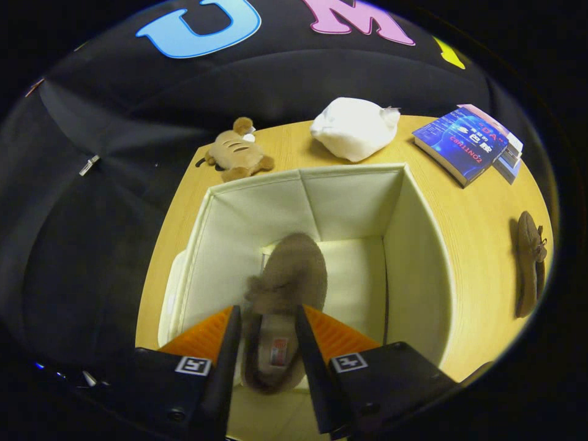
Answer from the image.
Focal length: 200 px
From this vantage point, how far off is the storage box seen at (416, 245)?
Estimated at 5.8 in.
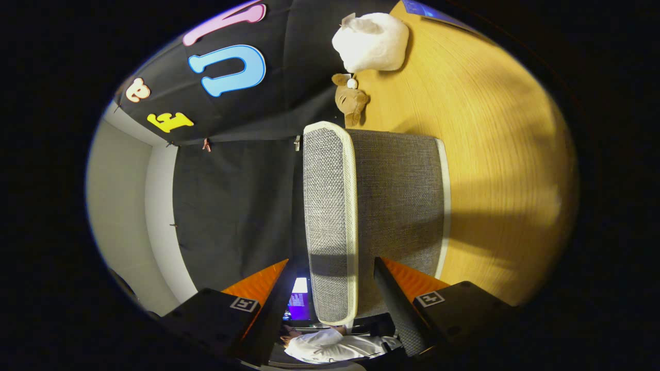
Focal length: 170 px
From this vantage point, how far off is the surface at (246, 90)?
Estimated at 22.4 in.
